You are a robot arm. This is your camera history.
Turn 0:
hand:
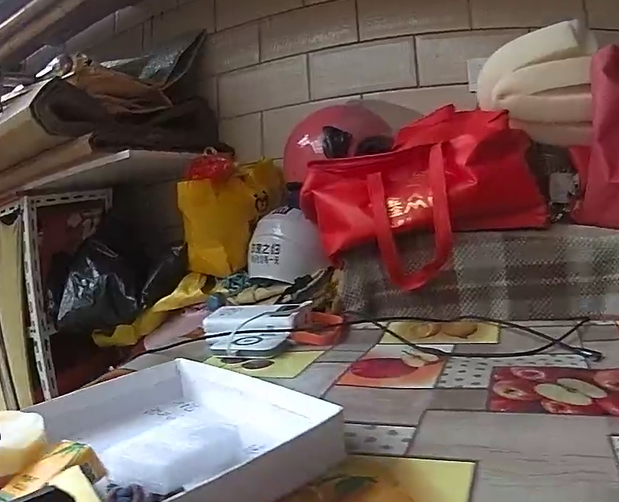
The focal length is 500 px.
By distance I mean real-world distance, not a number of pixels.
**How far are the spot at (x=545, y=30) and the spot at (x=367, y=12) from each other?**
My estimate is 0.540 meters.

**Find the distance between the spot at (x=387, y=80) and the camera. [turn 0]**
About 1.163 meters.

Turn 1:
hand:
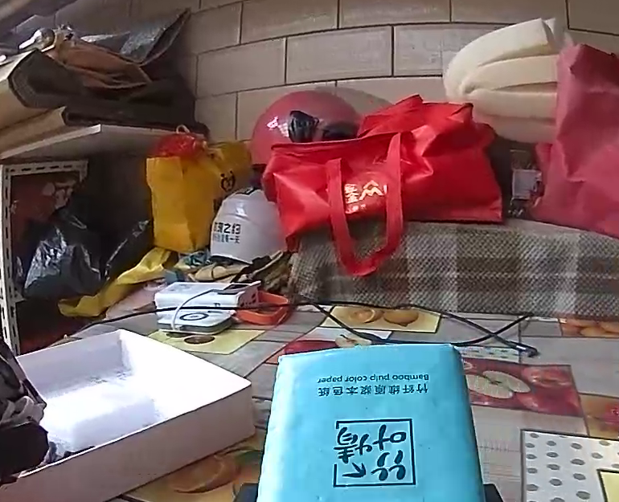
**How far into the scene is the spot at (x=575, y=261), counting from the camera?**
About 0.688 meters from the camera.

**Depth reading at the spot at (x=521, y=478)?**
Somewhere near 0.278 meters.

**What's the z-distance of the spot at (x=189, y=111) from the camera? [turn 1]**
1.337 meters or so.

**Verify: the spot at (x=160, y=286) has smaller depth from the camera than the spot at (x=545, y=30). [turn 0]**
no

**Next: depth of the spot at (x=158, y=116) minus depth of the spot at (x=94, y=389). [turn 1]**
The spot at (x=158, y=116) sits 0.714 meters further back.

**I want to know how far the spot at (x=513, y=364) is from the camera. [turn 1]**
Close to 0.487 meters.

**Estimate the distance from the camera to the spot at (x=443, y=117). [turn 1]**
0.804 meters, roughly.

